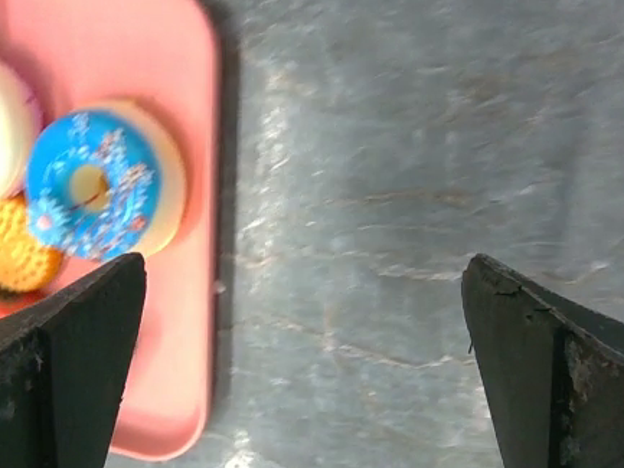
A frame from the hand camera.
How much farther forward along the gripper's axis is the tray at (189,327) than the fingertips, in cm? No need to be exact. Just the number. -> 4
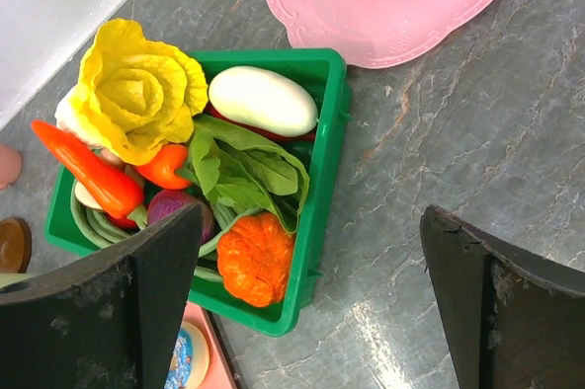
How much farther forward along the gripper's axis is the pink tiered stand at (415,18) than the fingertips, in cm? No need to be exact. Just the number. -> 25
